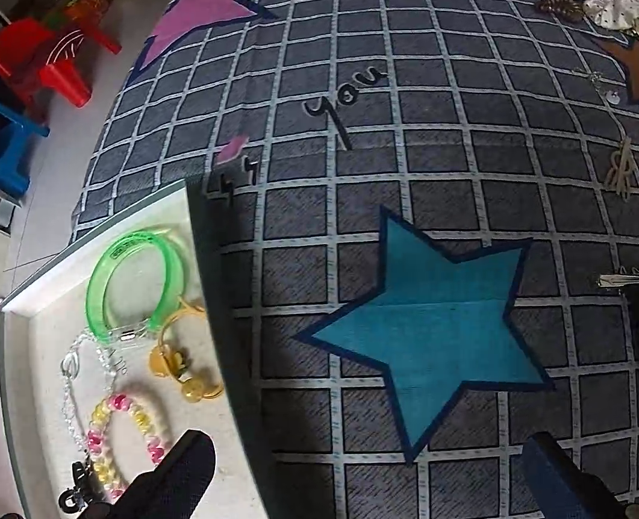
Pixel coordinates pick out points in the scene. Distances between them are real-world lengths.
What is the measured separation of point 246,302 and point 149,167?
0.462 ft

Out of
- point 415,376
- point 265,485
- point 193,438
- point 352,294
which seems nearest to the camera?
point 193,438

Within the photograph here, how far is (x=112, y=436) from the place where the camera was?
0.617 feet

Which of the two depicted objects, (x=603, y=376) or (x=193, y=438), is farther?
(x=603, y=376)

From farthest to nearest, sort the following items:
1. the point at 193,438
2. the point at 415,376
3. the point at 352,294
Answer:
the point at 352,294
the point at 415,376
the point at 193,438

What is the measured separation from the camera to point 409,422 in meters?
0.164

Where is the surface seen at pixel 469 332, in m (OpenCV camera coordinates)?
(0.075, 0.036, 0.174)

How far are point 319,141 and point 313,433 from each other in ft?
0.568

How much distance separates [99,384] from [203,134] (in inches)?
7.30

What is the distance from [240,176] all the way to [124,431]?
17.4cm

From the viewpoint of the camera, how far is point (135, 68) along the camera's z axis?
0.324 meters

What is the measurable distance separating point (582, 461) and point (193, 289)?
237 mm

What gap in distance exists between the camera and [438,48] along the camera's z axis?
249 millimetres

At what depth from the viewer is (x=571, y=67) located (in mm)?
226

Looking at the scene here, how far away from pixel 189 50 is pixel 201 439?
0.351 meters

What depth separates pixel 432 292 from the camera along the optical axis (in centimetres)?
18.5

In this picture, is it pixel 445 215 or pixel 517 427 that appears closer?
pixel 517 427

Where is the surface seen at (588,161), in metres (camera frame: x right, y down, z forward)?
(0.173, -0.075, 0.194)

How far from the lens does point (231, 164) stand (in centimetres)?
23.9

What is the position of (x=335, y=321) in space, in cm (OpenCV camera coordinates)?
(0.8, 3.2, 18.9)

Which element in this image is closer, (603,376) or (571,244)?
(603,376)

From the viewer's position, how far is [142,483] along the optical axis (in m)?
0.072

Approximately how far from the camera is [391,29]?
26.6 centimetres
